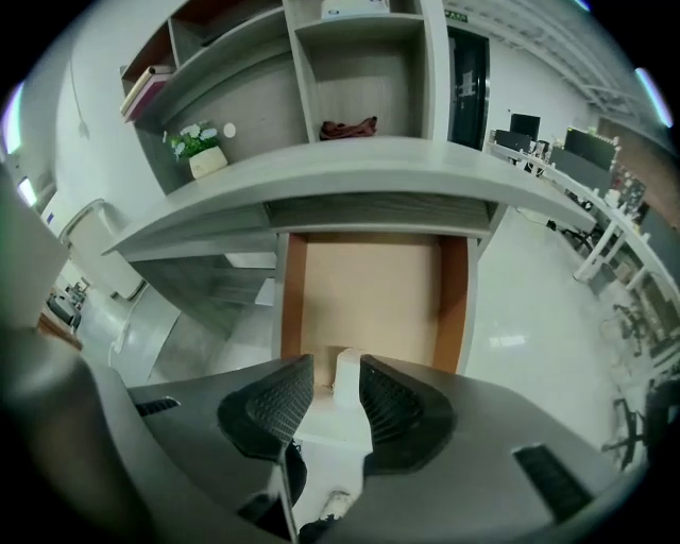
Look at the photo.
Locate the open drawer and estimate the distance from the camera (cm). Answer: 368,287, 17.5 cm
